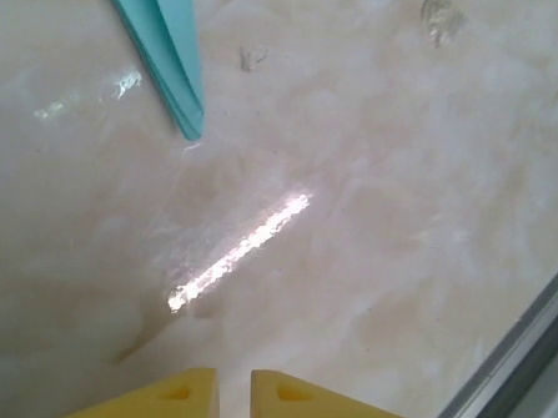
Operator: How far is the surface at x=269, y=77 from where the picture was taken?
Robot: 0.115 metres
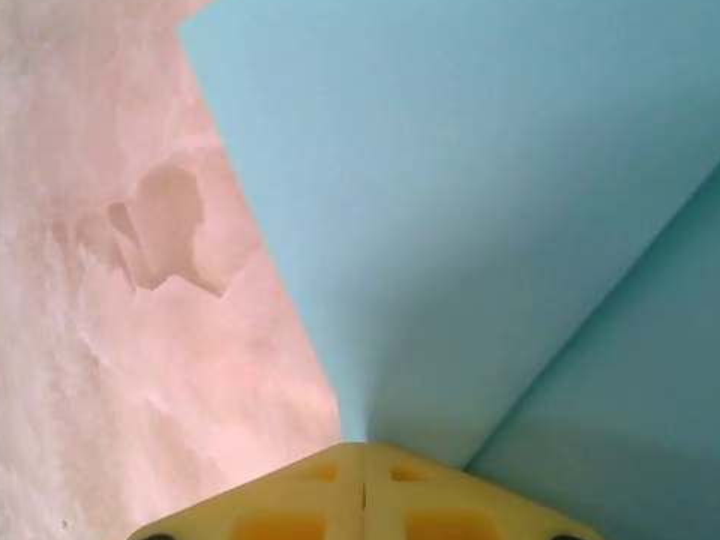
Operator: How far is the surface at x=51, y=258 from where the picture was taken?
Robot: 0.171 metres
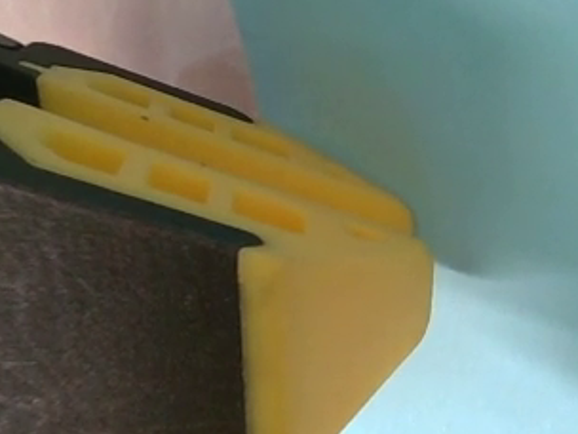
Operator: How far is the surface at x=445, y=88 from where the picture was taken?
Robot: 0.122 metres
